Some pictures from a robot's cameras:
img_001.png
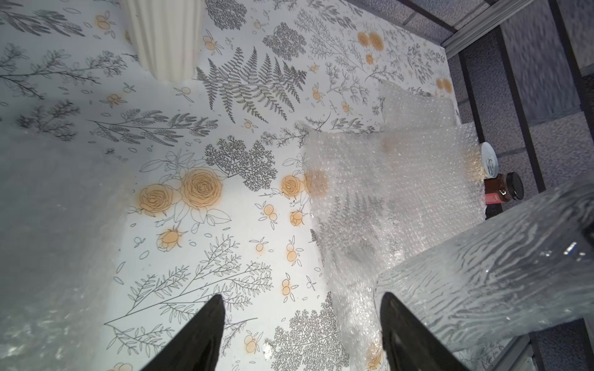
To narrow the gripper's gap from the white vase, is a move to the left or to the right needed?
left
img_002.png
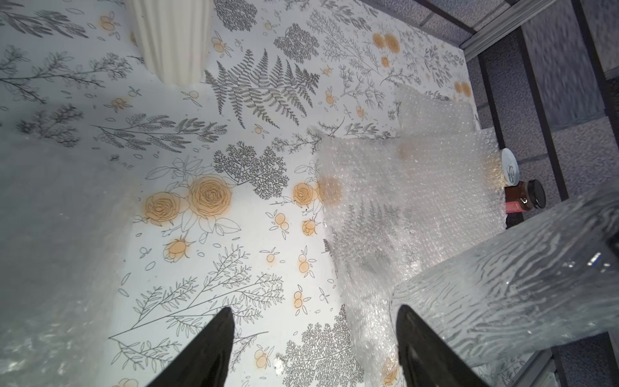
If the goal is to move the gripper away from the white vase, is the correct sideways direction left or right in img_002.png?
right
